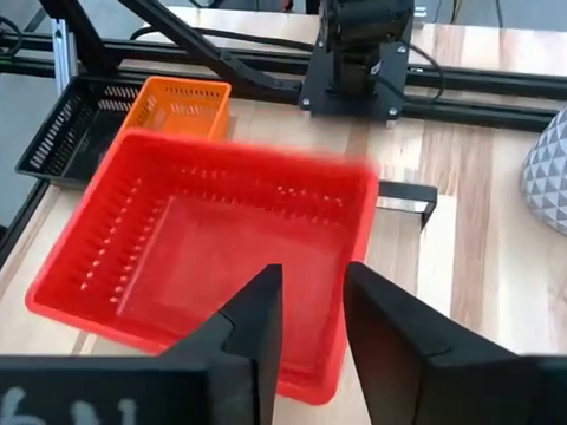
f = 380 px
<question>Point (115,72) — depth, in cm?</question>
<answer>58.1 centimetres.</answer>
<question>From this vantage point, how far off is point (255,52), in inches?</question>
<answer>22.9 inches or so.</answer>
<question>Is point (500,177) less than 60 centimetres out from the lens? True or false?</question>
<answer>true</answer>
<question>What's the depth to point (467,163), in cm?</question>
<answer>48.6 centimetres or so.</answer>
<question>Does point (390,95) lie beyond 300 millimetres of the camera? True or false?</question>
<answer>true</answer>
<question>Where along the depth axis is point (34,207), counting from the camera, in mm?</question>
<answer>Estimated at 497 millimetres.</answer>
